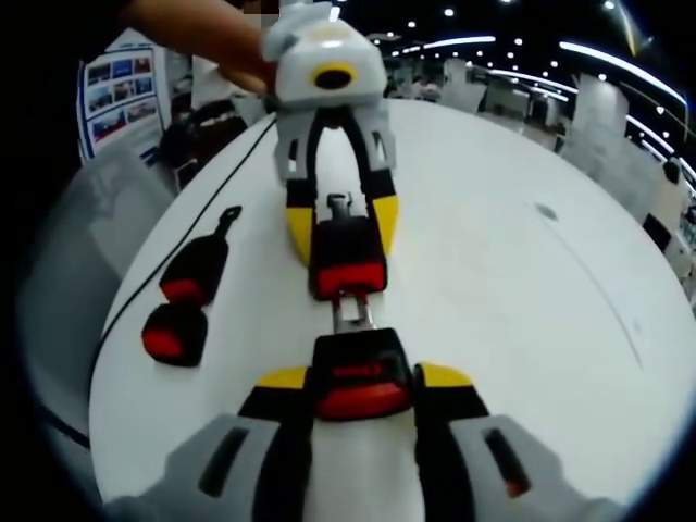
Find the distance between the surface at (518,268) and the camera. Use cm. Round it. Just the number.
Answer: 18
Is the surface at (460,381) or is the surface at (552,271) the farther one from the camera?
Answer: surface at (552,271)
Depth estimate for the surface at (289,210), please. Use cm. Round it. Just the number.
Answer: 16
